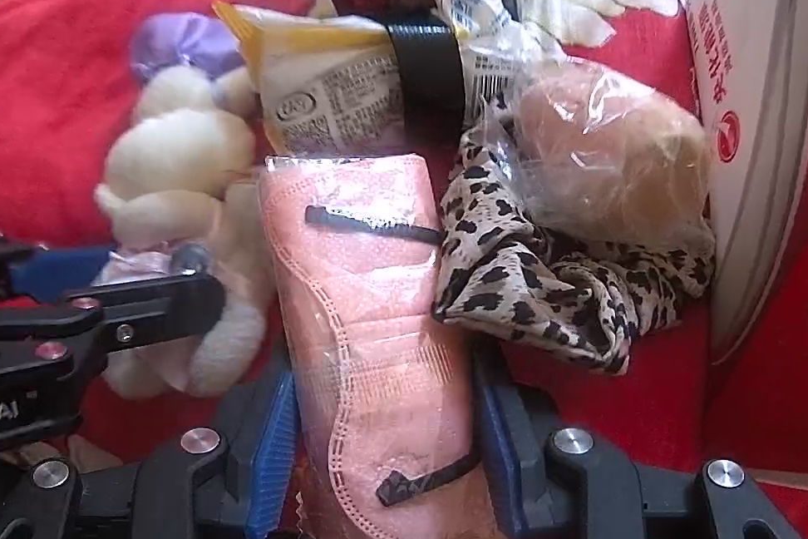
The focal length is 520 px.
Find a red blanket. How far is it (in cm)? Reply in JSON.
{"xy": [30, 92], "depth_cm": 23.0}
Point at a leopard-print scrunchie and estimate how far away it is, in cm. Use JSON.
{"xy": [515, 280], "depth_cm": 9.8}
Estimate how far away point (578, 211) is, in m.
0.111
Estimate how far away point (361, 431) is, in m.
0.092
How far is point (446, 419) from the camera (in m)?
0.095
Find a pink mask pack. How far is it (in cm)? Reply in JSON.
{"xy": [353, 228], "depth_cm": 11.2}
